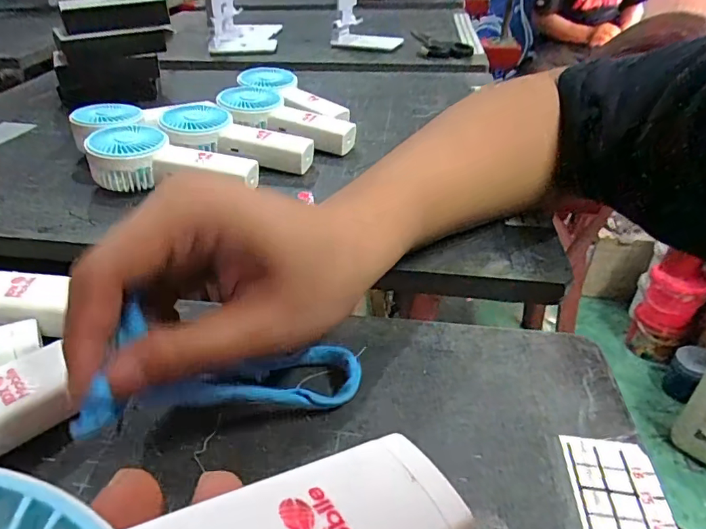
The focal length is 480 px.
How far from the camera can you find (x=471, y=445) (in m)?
0.209

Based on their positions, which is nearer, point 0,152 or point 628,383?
point 0,152

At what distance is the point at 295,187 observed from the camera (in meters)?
0.388

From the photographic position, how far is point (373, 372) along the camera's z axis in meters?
0.237

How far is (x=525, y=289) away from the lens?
0.989 ft

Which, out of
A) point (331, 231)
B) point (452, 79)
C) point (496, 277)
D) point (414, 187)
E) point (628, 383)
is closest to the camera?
point (331, 231)

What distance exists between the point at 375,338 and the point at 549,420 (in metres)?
0.087

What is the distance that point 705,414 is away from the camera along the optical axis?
1.069 m

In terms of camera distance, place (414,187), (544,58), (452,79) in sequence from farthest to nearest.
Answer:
(544,58) > (452,79) > (414,187)

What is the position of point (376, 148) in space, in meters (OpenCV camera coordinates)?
(0.021, -0.109, 0.457)

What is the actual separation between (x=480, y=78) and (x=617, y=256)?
3.548 ft

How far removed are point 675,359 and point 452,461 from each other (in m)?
1.301

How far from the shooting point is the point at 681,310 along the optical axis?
1243 mm

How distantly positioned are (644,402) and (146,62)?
134.1 centimetres

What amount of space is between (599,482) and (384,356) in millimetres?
102

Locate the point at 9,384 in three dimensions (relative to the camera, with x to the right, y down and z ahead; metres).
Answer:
(-0.145, 0.051, 0.190)

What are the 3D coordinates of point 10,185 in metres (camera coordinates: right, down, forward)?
(-0.298, -0.069, 0.391)

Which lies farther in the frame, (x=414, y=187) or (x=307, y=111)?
(x=307, y=111)

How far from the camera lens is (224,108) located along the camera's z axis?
0.433 m

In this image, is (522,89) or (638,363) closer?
(522,89)

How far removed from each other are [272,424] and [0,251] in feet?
0.884

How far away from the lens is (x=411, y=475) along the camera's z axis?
0.379 feet

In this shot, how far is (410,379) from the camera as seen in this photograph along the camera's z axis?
0.236m
